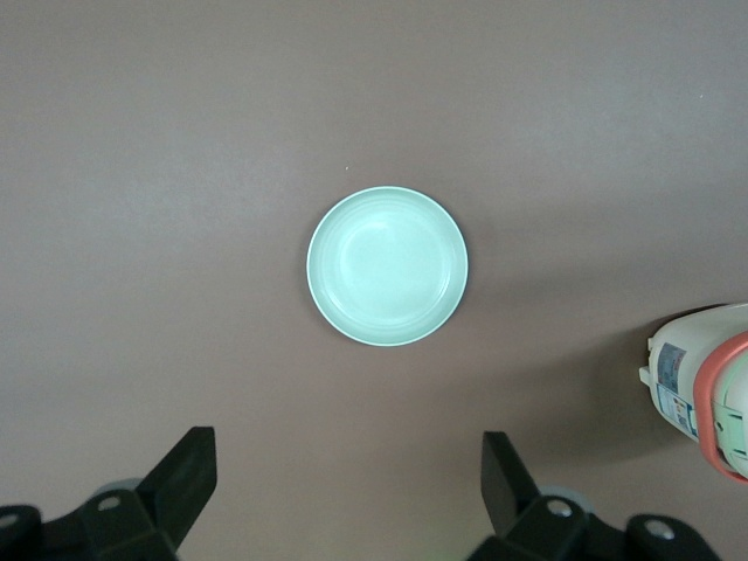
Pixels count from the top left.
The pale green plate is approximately 18.9 centimeters in width.
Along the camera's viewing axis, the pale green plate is 55.1 centimeters out.
